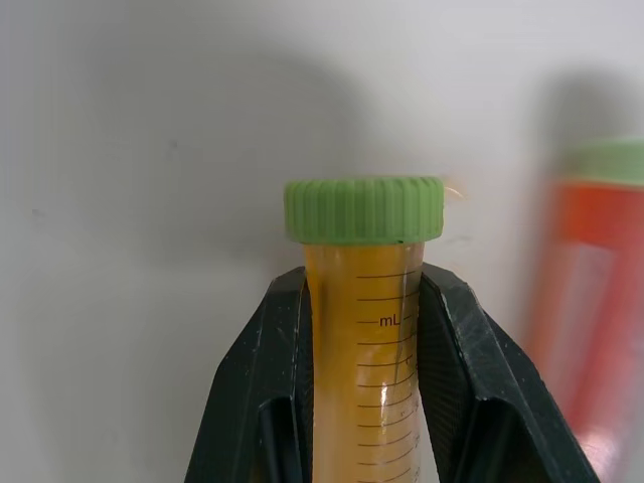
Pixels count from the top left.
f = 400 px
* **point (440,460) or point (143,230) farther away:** Point (143,230).
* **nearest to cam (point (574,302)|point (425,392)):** Point (425,392).
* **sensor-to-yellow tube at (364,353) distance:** 85 mm.
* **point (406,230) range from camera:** 77 mm.
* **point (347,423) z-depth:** 90 mm.
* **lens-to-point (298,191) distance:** 79 mm.
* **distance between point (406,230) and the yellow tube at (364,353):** 28 mm.
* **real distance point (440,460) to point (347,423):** 23 mm.
